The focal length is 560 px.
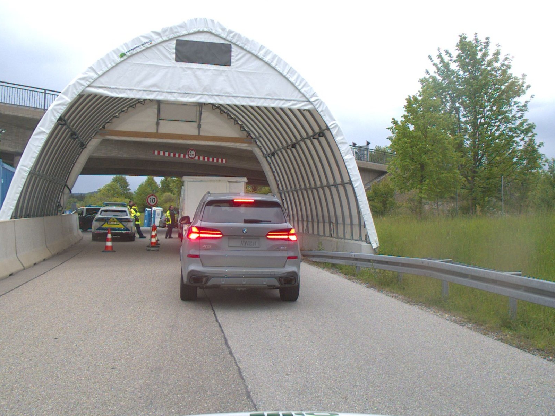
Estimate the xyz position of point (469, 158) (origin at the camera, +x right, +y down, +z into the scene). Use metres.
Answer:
(11.02, -2.69, 32.49)

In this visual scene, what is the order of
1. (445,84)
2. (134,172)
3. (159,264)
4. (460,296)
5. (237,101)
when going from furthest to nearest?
(134,172) > (445,84) > (237,101) > (159,264) > (460,296)

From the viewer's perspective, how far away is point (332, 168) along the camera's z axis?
62.7ft

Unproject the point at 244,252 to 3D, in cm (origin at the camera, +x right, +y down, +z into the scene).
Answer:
(-51, 65, 851)

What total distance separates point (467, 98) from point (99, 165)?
25164 millimetres

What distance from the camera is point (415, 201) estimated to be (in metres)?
32.3

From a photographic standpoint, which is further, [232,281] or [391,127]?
[391,127]

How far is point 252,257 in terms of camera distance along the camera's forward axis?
8503 millimetres

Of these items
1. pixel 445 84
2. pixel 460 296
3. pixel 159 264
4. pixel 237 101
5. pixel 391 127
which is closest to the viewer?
pixel 460 296

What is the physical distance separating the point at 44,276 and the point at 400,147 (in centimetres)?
1845

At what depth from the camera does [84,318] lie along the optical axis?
296 inches

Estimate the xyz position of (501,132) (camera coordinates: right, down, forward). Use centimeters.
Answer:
(1228, -396, 3094)

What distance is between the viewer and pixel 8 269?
12.1 metres

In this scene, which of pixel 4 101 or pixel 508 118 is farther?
pixel 508 118

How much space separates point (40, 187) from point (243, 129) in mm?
10375

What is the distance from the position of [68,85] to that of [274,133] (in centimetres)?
1006

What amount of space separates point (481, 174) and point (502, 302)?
77.8 ft

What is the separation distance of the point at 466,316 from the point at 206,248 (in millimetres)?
4035

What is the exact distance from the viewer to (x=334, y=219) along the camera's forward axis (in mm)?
20388

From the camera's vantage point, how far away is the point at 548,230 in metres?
13.5

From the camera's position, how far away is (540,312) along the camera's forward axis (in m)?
8.33

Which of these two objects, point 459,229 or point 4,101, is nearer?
point 459,229

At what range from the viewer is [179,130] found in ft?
84.4
